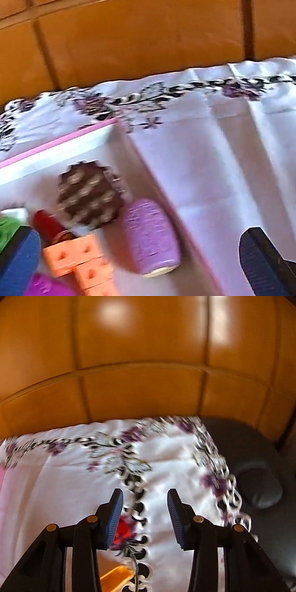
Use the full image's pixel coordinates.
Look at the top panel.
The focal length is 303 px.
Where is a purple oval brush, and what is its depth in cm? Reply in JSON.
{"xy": [151, 235], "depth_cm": 22.4}
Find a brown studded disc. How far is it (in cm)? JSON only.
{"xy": [86, 194], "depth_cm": 25.4}
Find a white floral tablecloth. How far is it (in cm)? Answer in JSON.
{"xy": [288, 147], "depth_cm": 31.5}
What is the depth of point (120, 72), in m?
0.557
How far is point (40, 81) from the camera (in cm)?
56.4
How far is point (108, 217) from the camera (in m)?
0.253
